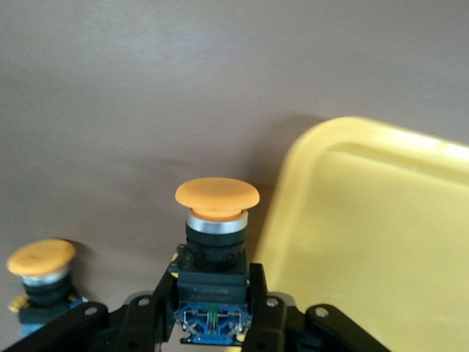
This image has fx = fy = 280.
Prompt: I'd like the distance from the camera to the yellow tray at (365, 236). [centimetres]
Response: About 21.0 centimetres from the camera.

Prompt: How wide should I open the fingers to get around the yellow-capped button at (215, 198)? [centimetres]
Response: 3.8 centimetres or so.

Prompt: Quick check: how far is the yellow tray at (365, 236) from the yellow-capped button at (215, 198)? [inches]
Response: Close to 5.4 inches.

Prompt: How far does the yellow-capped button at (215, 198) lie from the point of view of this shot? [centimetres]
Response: About 12.8 centimetres.

